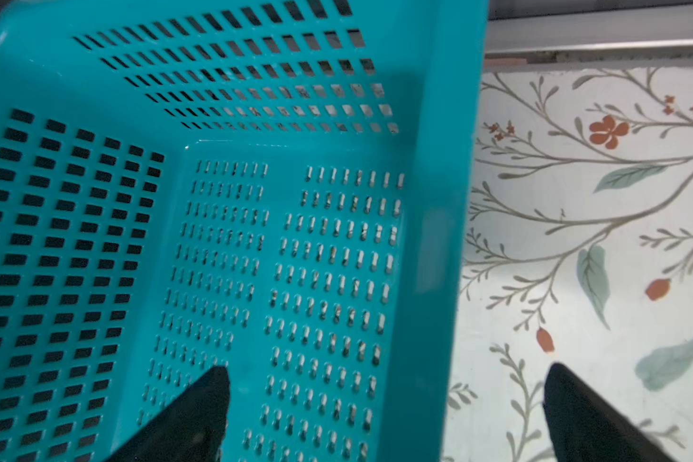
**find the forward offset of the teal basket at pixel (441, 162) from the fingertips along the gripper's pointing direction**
I'd say 0.8 centimeters.

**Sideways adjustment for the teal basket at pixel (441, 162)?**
Roughly 1.4 centimeters to the right.

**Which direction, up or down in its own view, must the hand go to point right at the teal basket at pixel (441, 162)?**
Direction: up.

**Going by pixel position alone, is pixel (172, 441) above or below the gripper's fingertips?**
Pixel (172, 441) appears below the gripper's fingertips in the photo.

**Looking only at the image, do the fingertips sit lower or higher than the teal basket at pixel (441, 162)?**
In the image, the fingertips appear lower than the teal basket at pixel (441, 162).

